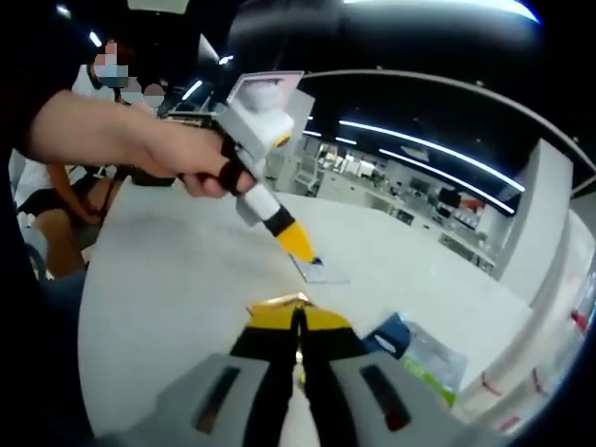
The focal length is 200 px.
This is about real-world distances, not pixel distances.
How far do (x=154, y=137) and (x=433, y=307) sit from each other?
431 mm

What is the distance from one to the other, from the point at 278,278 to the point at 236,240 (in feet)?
0.27

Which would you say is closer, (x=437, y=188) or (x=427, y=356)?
(x=427, y=356)

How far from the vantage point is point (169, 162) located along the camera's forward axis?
16.5 centimetres

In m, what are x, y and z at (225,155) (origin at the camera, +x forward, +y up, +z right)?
(0.188, 0.071, -0.075)

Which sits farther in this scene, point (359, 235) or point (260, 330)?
point (359, 235)

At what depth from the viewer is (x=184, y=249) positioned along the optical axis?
194 millimetres

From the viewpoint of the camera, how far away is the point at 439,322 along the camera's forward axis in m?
0.21

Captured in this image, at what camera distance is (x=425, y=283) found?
320mm

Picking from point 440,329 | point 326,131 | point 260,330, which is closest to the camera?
point 260,330

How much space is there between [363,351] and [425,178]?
5.58 meters

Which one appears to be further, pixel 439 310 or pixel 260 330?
pixel 439 310

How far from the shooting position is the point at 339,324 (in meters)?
0.09

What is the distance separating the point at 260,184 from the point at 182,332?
0.494ft

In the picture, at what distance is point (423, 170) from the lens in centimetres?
436.0

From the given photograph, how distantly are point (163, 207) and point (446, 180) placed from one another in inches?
222.57

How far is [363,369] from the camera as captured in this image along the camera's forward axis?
0.175ft

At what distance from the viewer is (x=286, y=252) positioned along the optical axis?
270 mm

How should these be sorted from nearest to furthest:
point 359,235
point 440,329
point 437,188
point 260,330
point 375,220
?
point 260,330
point 440,329
point 359,235
point 375,220
point 437,188

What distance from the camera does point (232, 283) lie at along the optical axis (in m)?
0.18

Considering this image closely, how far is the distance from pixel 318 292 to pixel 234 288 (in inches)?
3.58

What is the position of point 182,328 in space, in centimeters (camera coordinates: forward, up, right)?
(10.9, -7.4, -8.1)

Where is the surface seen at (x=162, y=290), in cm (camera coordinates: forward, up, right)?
(13.0, -5.6, -11.1)
